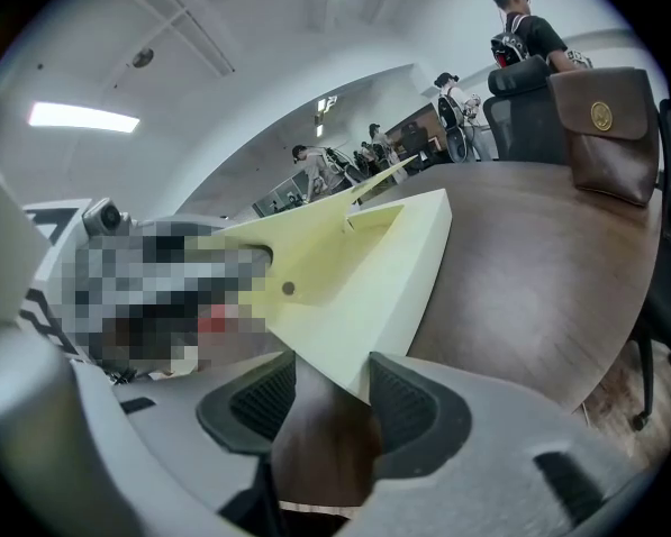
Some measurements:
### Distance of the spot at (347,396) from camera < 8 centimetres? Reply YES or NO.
NO

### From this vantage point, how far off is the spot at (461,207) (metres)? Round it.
0.28 metres

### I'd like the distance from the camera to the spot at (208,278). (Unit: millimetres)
82 millimetres

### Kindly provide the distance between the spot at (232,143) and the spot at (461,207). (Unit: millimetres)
3073 millimetres

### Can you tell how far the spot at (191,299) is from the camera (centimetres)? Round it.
8 centimetres

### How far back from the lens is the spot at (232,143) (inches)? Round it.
78 inches

